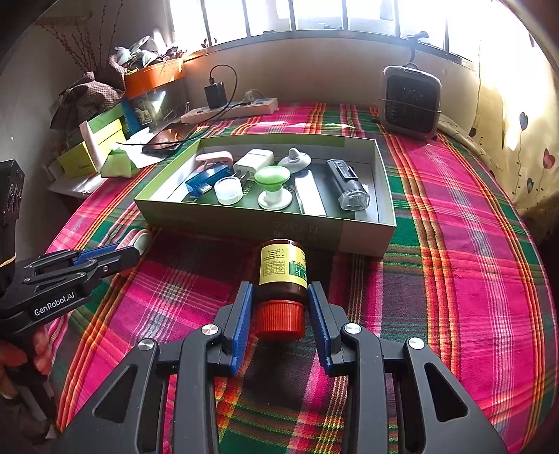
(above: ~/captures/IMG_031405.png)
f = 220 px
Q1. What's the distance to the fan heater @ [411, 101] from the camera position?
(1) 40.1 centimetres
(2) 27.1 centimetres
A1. (2) 27.1 centimetres

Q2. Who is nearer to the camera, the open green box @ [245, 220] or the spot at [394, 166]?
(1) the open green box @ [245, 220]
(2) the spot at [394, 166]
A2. (1) the open green box @ [245, 220]

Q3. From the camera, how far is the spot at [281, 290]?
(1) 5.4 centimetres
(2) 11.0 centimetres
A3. (2) 11.0 centimetres

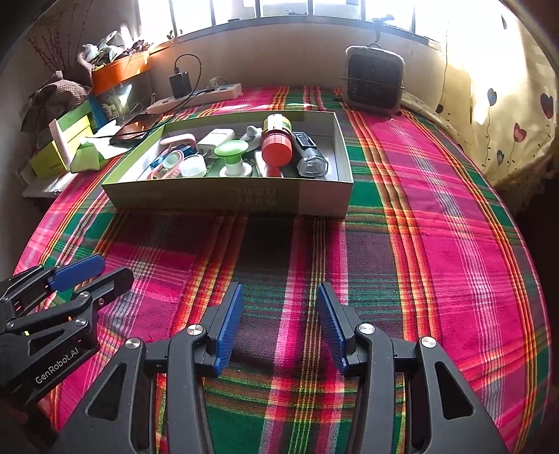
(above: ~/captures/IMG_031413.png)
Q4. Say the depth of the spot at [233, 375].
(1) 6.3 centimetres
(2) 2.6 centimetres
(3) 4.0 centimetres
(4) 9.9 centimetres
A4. (4) 9.9 centimetres

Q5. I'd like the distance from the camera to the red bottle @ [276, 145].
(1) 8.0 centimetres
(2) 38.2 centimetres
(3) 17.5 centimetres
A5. (3) 17.5 centimetres

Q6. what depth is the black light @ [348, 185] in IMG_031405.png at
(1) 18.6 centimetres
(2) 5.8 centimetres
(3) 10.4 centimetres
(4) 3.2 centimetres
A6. (1) 18.6 centimetres

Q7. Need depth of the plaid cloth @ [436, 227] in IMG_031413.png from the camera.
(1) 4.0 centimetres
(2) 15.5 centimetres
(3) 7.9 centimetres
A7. (2) 15.5 centimetres

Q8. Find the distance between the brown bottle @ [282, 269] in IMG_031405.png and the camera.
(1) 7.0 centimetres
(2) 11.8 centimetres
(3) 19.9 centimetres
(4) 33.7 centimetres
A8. (2) 11.8 centimetres

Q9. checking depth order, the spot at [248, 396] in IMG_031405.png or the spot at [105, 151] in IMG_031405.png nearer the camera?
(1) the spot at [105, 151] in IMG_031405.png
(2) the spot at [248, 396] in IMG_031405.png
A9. (2) the spot at [248, 396] in IMG_031405.png

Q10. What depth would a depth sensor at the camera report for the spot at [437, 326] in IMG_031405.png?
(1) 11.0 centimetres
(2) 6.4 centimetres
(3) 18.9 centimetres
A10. (1) 11.0 centimetres

